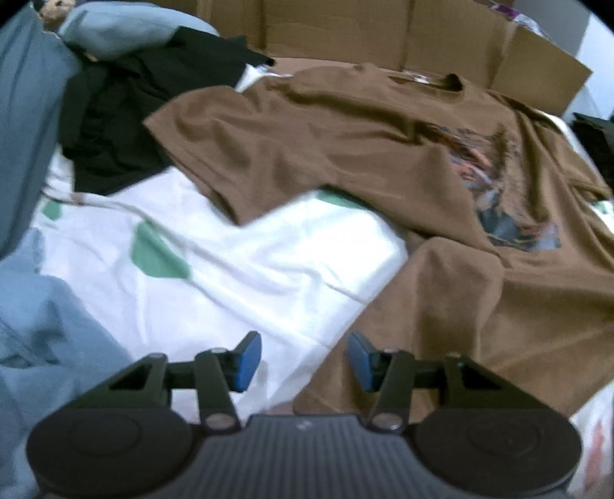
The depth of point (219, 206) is 0.24 m.
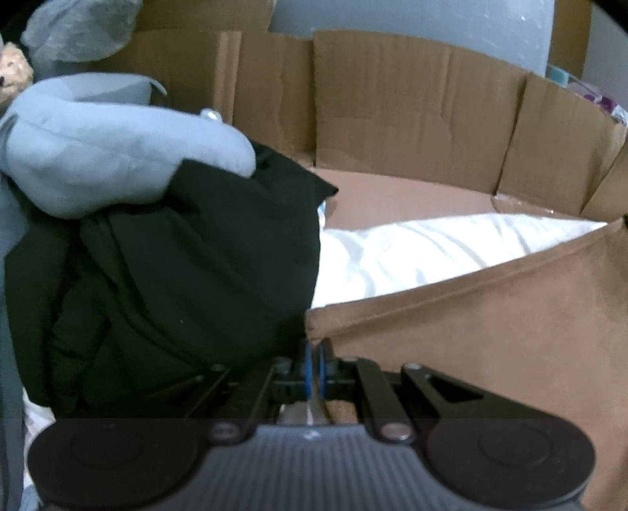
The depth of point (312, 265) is 0.21 m.
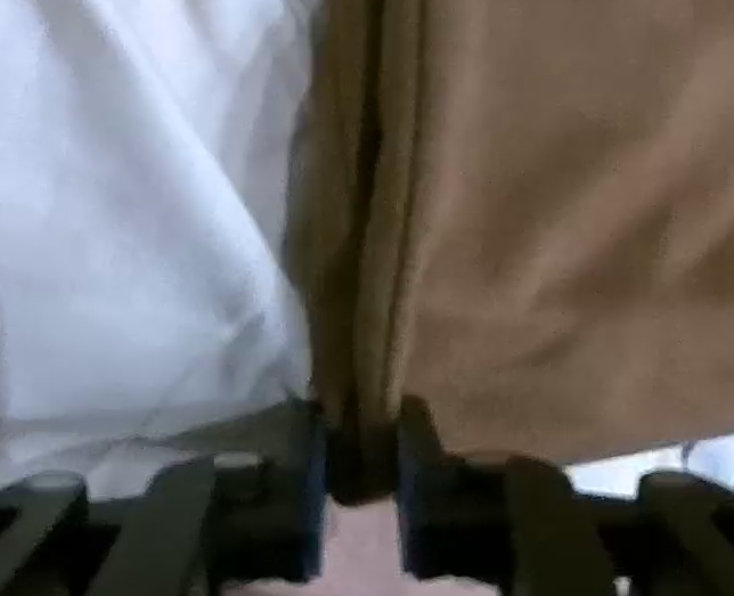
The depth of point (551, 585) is 0.07 m.
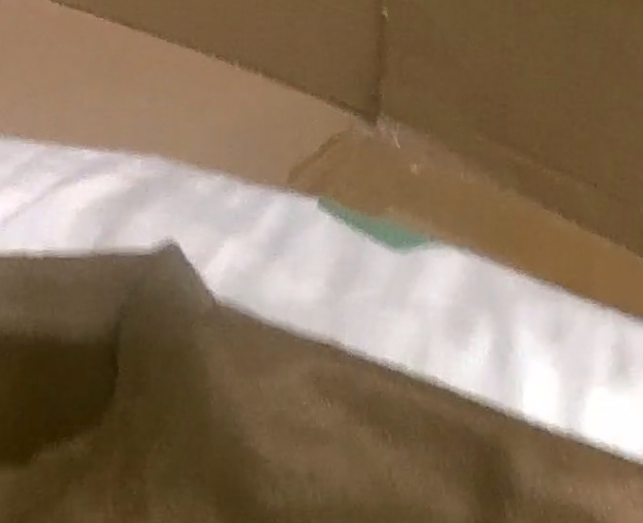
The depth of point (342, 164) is 0.28 m.
